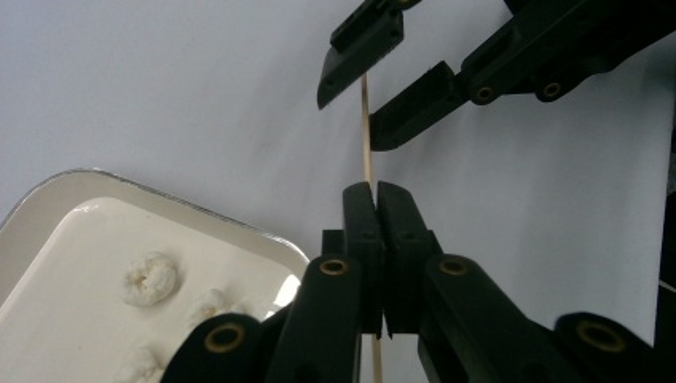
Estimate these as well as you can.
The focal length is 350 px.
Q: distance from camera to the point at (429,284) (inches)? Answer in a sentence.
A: The point at (429,284) has a depth from the camera of 2.7 inches.
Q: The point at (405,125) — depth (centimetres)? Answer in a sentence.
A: In camera coordinates, the point at (405,125) has a depth of 13.4 centimetres.
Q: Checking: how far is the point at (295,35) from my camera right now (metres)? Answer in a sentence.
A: The z-distance from the camera to the point at (295,35) is 0.208 metres.
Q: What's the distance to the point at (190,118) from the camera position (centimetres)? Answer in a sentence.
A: The point at (190,118) has a depth from the camera of 19.2 centimetres.
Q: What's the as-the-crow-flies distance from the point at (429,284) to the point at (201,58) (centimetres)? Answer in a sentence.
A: A straight line from the point at (429,284) to the point at (201,58) would be 19.7 centimetres long.
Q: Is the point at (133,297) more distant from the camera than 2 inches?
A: yep
